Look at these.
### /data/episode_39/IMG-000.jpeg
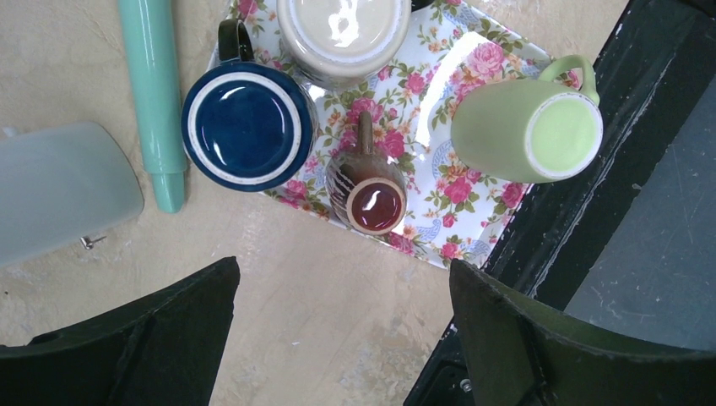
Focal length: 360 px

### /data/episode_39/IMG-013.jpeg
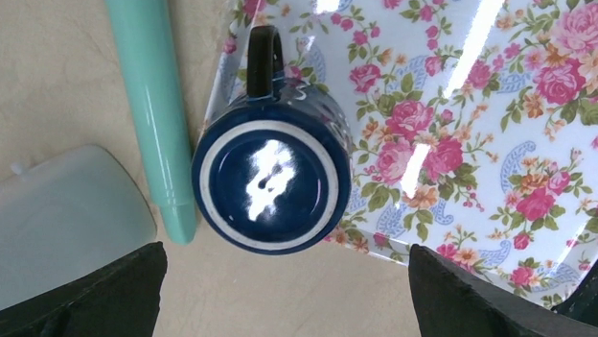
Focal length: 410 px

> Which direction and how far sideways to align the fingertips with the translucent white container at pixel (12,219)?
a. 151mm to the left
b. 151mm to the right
a
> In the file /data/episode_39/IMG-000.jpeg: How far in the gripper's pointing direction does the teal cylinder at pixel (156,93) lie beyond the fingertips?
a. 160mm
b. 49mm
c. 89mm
a
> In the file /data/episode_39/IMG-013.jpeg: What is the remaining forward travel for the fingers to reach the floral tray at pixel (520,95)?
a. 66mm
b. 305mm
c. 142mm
c
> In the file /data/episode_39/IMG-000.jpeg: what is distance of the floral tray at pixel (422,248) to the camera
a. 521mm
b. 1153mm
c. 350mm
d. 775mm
c
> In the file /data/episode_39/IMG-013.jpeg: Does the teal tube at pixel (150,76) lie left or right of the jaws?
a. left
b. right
a
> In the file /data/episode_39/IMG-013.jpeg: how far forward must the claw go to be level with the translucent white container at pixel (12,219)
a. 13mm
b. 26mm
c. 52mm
c
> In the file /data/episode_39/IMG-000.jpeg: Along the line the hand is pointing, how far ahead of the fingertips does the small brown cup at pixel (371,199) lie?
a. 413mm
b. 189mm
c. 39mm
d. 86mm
d
